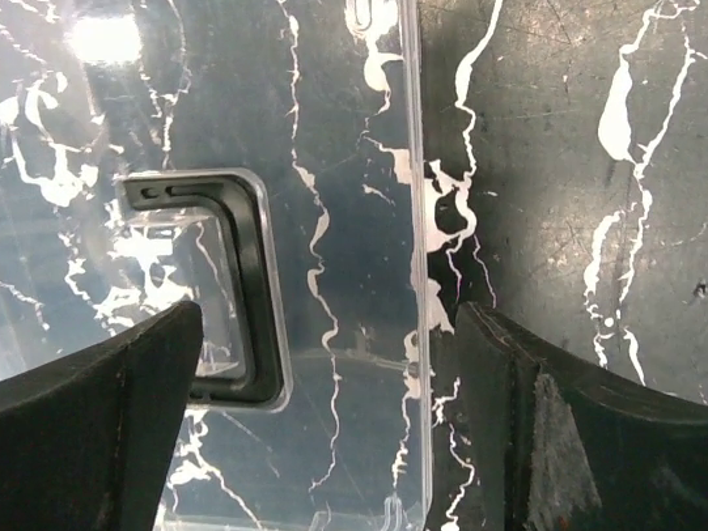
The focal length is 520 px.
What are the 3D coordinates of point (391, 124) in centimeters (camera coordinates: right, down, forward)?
(1.1, -4.2, 15.3)

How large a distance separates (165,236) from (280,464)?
0.10m

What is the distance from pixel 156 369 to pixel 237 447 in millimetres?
114

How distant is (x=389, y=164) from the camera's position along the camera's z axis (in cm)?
15.8

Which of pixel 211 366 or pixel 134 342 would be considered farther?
pixel 211 366

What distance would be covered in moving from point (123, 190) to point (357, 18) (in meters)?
0.10

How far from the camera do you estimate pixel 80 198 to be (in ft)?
0.59

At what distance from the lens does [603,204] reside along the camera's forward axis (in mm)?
152

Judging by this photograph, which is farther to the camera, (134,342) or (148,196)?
(148,196)

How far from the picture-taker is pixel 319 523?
0.22 m

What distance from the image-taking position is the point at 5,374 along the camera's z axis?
8.59 inches

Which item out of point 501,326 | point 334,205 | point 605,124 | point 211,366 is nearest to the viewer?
point 501,326

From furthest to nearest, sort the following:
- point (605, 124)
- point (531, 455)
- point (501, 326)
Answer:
point (605, 124) > point (501, 326) > point (531, 455)

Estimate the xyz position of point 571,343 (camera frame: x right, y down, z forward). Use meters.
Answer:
(0.072, 0.026, 0.170)

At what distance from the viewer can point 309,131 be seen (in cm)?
15.8

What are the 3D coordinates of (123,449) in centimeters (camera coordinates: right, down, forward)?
(-4.3, 3.4, 9.5)

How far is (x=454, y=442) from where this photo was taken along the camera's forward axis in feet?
0.63

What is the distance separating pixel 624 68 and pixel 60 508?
0.16 m

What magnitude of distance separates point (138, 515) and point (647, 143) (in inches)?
6.17

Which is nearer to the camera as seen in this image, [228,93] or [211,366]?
[228,93]

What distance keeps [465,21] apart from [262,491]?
0.19 m

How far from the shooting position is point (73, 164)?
176mm

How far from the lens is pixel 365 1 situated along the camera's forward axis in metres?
0.14
